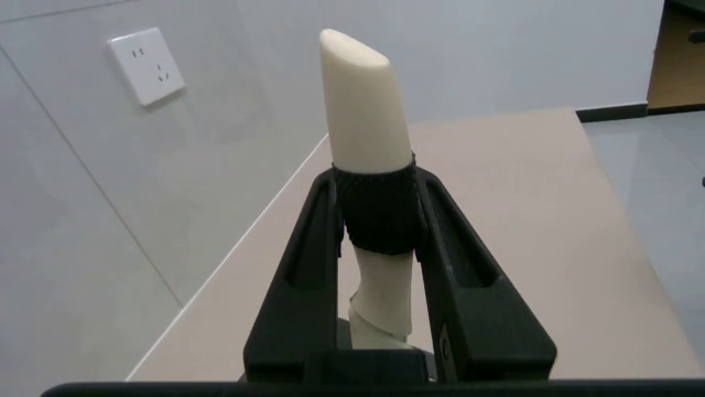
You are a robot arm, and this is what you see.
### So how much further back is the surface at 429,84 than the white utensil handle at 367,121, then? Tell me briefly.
Estimated 186.1 centimetres.

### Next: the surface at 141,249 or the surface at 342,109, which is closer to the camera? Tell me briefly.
The nearer one is the surface at 342,109.

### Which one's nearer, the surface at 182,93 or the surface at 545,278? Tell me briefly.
The surface at 545,278 is the nearer one.

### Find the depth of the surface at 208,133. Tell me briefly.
I'd estimate 67.0 centimetres.

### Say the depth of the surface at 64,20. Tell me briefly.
Estimated at 44.2 centimetres.

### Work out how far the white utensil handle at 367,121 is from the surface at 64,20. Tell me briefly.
About 54.2 centimetres apart.

